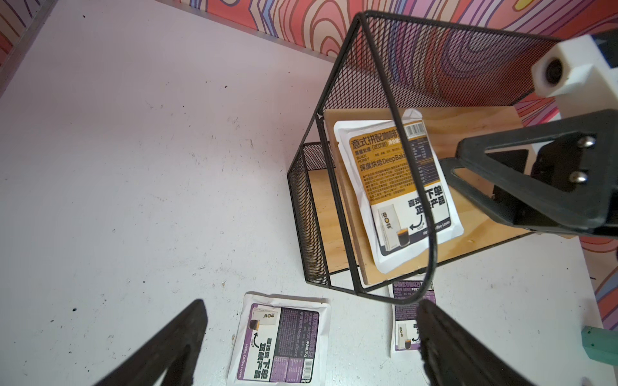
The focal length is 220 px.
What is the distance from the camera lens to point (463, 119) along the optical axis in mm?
257

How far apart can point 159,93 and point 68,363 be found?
327 millimetres

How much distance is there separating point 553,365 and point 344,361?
1.418 ft

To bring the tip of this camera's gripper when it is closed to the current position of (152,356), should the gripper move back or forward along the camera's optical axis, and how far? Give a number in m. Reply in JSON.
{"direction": "back", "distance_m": 0.031}

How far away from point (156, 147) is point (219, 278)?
0.637ft

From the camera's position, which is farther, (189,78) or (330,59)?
(330,59)

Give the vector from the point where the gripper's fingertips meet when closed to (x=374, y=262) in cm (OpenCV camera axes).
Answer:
(5.3, 0.5, 8.0)

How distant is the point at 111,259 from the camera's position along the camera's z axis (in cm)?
26.1

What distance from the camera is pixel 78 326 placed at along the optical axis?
23.8cm

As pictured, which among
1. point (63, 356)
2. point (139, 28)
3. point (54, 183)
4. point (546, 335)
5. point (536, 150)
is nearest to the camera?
point (536, 150)

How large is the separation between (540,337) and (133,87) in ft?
2.700

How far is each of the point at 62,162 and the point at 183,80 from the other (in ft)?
0.609

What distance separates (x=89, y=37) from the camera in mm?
320

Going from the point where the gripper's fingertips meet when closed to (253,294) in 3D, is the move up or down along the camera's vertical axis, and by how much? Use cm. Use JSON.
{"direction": "down", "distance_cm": 8.2}

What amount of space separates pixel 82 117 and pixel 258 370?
39.0 cm

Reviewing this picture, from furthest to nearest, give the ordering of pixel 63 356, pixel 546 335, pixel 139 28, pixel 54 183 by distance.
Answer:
pixel 546 335
pixel 139 28
pixel 54 183
pixel 63 356

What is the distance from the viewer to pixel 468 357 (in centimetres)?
6.6

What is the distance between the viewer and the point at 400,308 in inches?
13.41

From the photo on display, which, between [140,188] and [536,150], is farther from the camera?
[140,188]

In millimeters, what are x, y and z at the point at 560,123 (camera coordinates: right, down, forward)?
(179, -45, 154)

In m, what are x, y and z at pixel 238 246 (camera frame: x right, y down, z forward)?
(-0.100, 0.075, 0.305)

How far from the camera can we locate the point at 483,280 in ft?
1.356

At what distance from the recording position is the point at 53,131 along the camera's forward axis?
10.93 inches

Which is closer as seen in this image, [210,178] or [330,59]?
[210,178]

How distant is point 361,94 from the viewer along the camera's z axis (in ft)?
0.659

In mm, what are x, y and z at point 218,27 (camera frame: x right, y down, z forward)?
(-164, -273, 387)

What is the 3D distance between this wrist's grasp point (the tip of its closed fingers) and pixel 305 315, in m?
0.236
